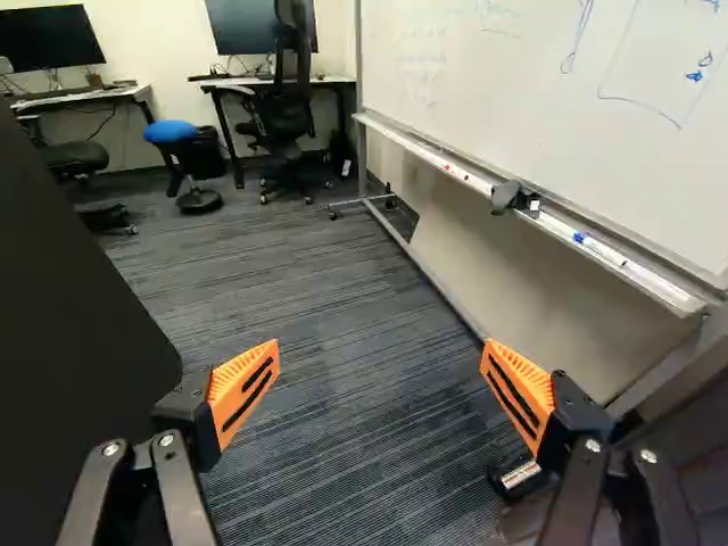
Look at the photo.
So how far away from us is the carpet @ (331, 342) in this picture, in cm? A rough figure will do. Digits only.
120
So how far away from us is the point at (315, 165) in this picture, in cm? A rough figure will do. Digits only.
296
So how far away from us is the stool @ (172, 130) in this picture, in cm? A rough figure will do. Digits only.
173
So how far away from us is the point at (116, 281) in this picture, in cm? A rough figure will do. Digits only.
78
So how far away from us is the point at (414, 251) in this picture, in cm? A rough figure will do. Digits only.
155
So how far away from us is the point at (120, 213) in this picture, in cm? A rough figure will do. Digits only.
199
